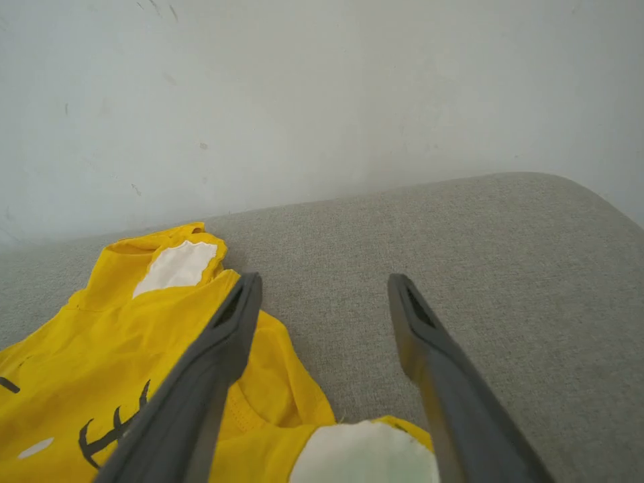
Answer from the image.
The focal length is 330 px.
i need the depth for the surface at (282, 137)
Estimated at 428 mm.
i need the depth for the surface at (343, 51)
Estimated at 363 mm.
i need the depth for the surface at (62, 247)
Estimated at 381 mm.
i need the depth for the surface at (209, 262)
Estimated at 260 mm.
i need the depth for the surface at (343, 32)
Estimated at 350 mm.
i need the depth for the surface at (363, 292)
Estimated at 245 mm.
